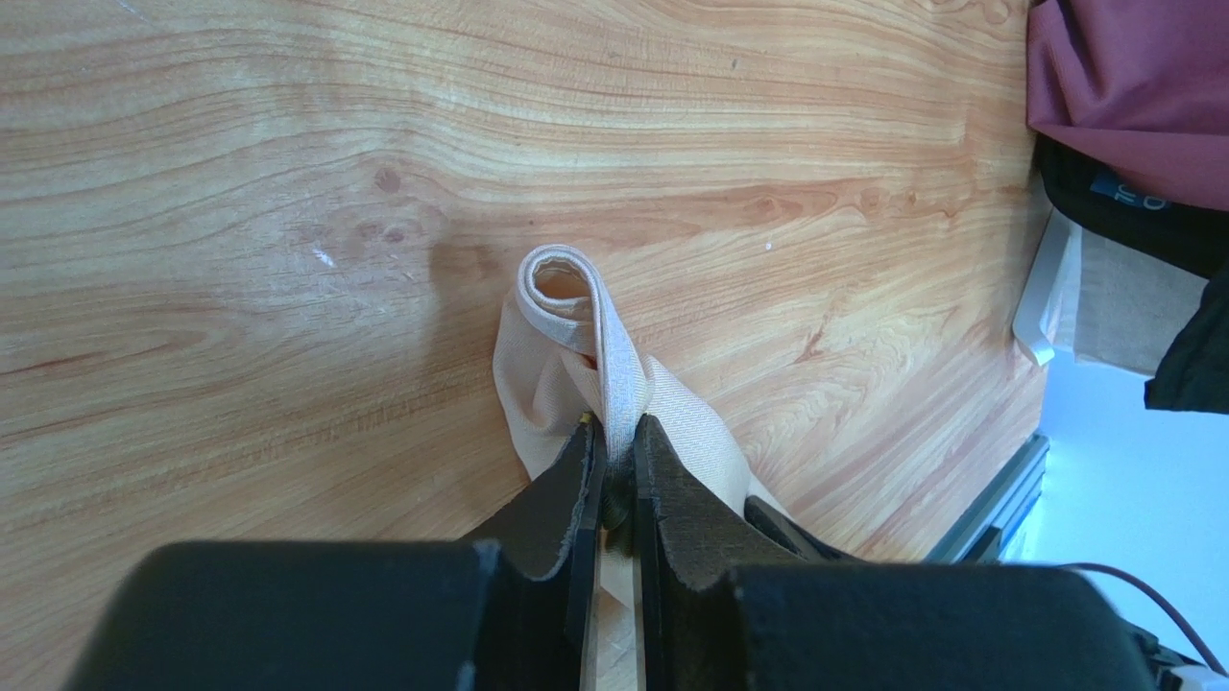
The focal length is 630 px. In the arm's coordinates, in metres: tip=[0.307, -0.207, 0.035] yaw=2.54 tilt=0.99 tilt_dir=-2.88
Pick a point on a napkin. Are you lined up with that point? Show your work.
Napkin: at (577, 339)
Going straight down, the gripper lands at: (546, 406)
Gap right in the picture ≈ -0.009 m (as if seen from straight overhead; perspective puts the point's pixel right of the landing spot)
Gap up in the picture ≈ 0.023 m
Picture right, in the arm's axes = (cos(yaw), sin(yaw)) = (cos(2.54), sin(2.54)) = (-0.824, 0.566)
Picture up, in the arm's axes = (-sin(yaw), cos(yaw)) = (-0.566, -0.824)
Move = gap right × picture right + gap up × picture up = -0.009 × (-0.824, 0.566) + 0.023 × (-0.566, -0.824) = (-0.006, -0.024) m
Goal = tip + move = (0.307, -0.207) + (-0.006, -0.024) = (0.301, -0.231) m
Length of the move = √((-0.006)² + (-0.024)²) = 0.025 m
Lined up (within 0.02 m)? 0.025 ≥ 0.02, so no
